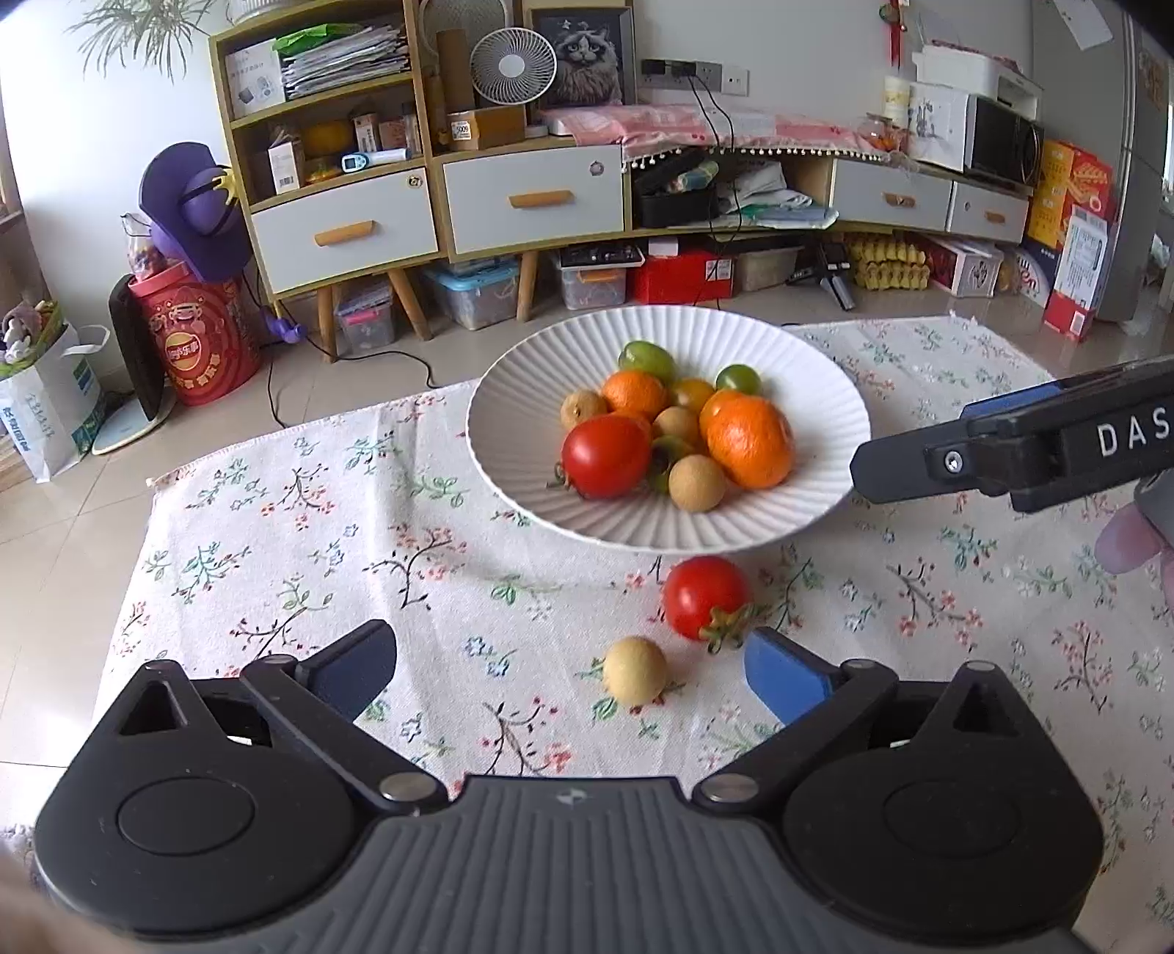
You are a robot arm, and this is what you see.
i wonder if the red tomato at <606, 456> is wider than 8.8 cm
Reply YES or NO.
NO
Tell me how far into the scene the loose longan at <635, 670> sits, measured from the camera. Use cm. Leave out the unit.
19.2
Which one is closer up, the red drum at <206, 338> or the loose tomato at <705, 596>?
loose tomato
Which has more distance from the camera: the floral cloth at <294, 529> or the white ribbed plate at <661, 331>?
white ribbed plate
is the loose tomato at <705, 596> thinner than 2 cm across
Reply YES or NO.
NO
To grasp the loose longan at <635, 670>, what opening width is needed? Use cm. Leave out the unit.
2.6
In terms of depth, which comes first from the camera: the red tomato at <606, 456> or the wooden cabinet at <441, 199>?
red tomato
